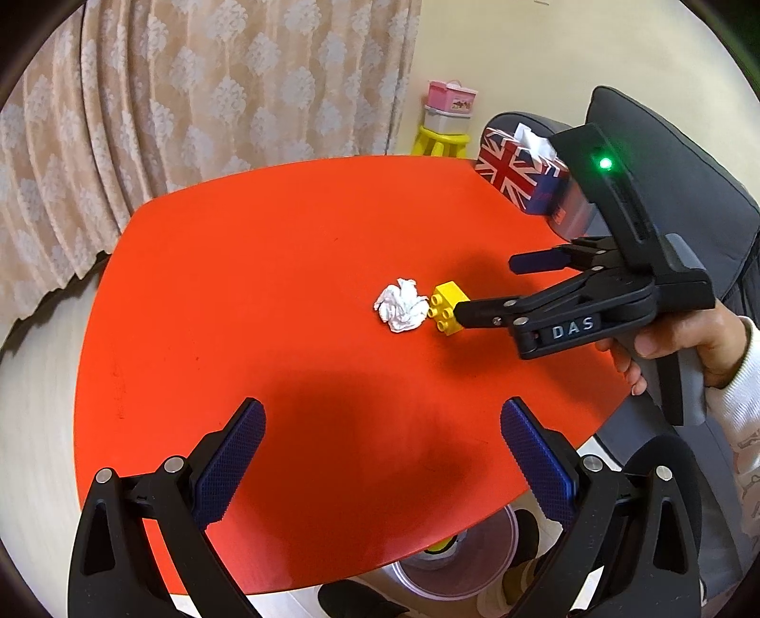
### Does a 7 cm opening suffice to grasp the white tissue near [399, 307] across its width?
yes

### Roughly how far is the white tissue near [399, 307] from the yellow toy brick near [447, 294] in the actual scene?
4.2 cm

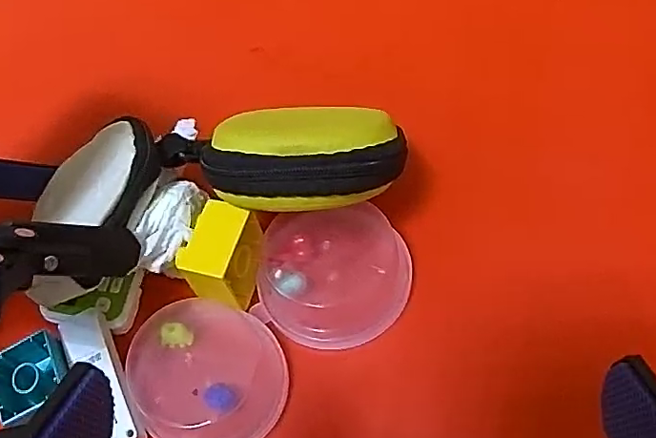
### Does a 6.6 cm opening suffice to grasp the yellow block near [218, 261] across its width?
yes

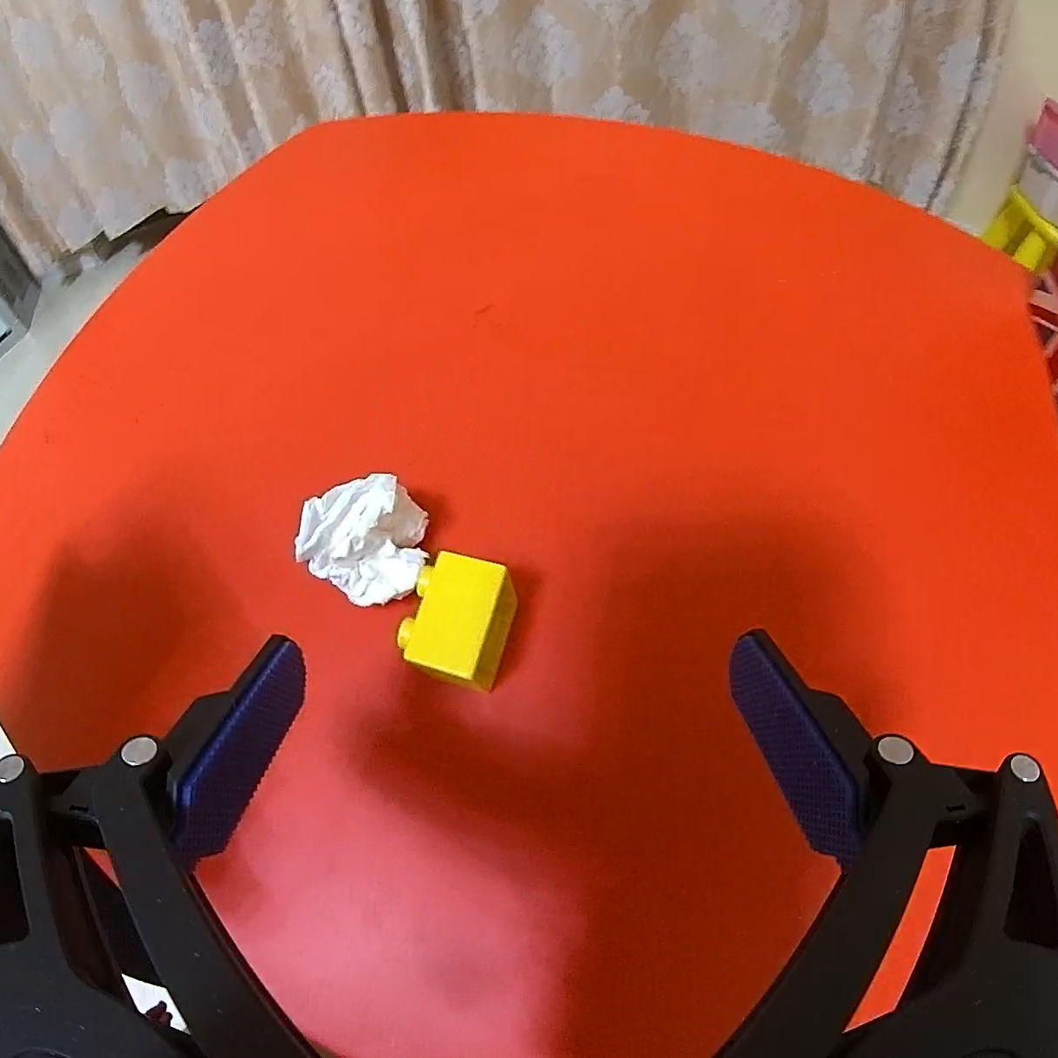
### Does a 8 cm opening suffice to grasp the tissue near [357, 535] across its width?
yes

